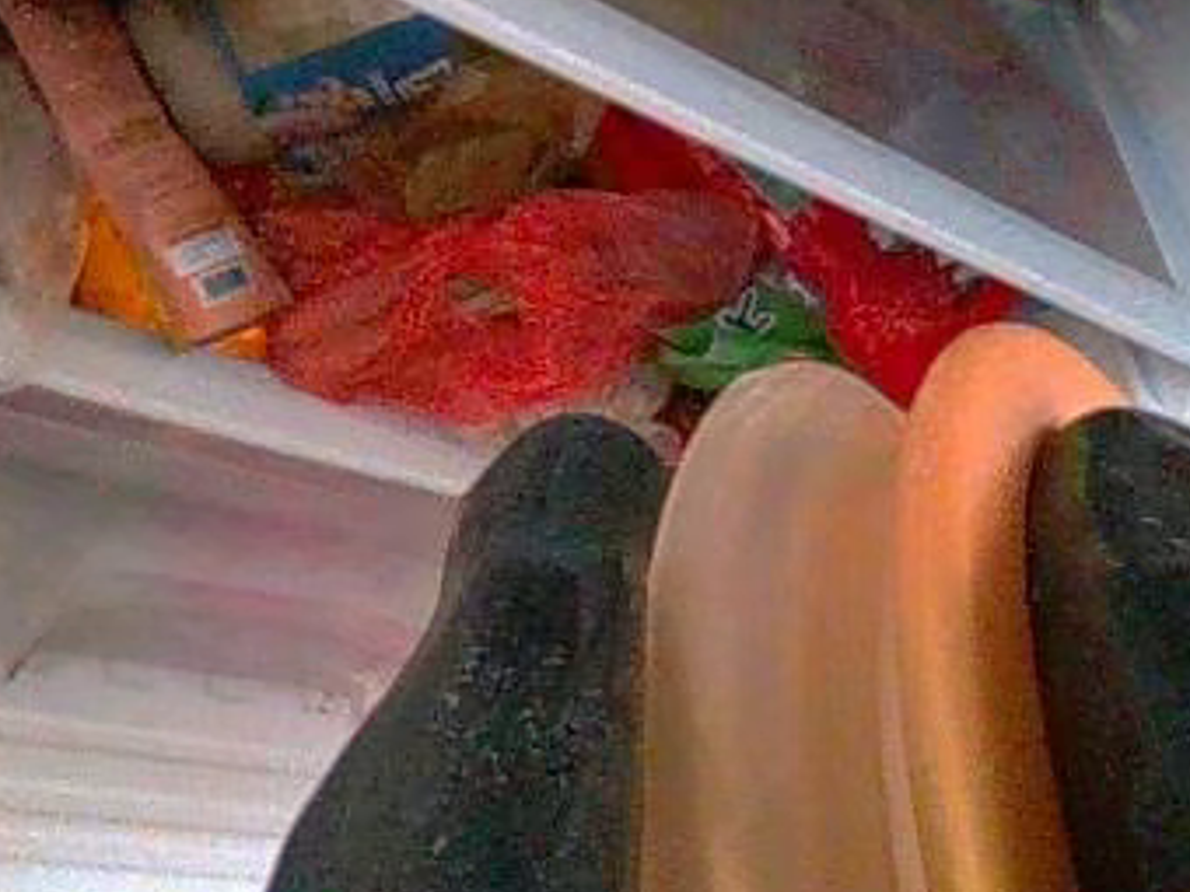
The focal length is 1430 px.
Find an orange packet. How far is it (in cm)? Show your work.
Location: (197, 257)
Edge pixels: (81, 173), (171, 126)
Apparent span = √((171 − 81)² + (173 − 126)²) = 102 px
Real span ≈ 3.6 cm
Depth = focal length × real span / apparent span = 1430 × 3.6 / 102 = 50.5 cm
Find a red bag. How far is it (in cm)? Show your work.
Location: (523, 309)
Edge pixels: (275, 320), (733, 296)
Apparent span = √((733 − 275)² + (320 − 296)²) = 459 px
Real span ≈ 18.3 cm
Depth = focal length × real span / apparent span = 1430 × 18.3 / 459 = 57.0 cm
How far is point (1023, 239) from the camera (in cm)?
56.9
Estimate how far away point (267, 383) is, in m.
0.567
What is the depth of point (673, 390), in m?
0.607
